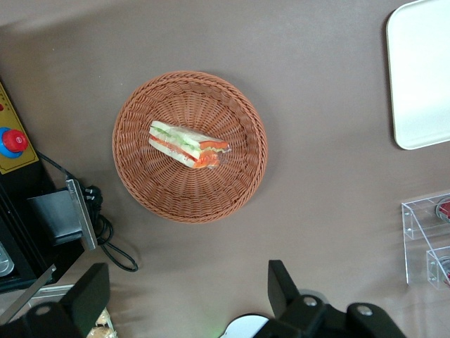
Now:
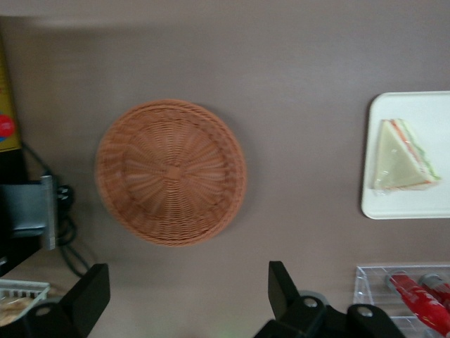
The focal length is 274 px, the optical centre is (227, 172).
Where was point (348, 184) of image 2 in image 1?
[376, 118]
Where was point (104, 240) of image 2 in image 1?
[140, 231]
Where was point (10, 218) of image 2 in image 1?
[50, 227]
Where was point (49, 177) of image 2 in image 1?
[72, 181]
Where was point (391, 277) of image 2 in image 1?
[441, 206]
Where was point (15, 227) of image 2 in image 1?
[56, 235]
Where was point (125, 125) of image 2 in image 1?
[131, 111]
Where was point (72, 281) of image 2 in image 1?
[121, 275]
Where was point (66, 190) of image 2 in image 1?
[91, 190]
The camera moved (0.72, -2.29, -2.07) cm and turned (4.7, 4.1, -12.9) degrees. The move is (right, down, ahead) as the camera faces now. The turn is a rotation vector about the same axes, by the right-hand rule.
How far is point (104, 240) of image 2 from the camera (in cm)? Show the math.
Same point in image 1: (140, 231)
Lens distortion: small
With the camera's turn undone = (140, 231) rotated by (-4.7, -4.1, 12.9) degrees = (102, 232)
Disparity in y = 232 - 240 = -8 px, too small to triangulate
Depth by eye ≈ 62.2 cm
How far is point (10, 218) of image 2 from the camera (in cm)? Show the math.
Same point in image 1: (50, 227)
Lens distortion: small
With the camera's turn undone = (50, 227) rotated by (-4.7, -4.1, 12.9) degrees = (7, 208)
Disparity in y = 208 - 218 = -10 px
Pixels from centre = 208 - 172 = 36 px
Depth = (focal length × move down - pixels from centre × move ahead) / disparity = (274 × (-2.29) - 36 × (-2.07)) / (-10) = (-627.46 - (-74.52)) / (-10) = -552.94 / (-10) = 55.3 cm
